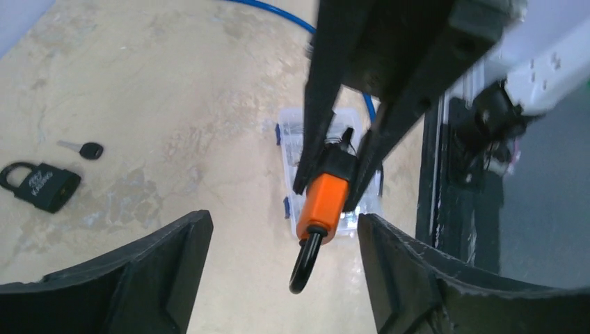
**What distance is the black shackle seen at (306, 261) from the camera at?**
14.3 centimeters

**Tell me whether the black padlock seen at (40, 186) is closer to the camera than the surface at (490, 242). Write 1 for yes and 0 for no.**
1

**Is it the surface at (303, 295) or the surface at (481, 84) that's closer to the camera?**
the surface at (303, 295)

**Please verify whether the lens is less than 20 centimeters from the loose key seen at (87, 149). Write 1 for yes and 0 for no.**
0

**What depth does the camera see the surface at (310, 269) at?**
14.4 centimeters

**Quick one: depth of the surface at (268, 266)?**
42.1 centimeters

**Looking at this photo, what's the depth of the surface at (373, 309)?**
11.9 centimeters

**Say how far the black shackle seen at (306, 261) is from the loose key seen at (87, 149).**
42.7 centimeters

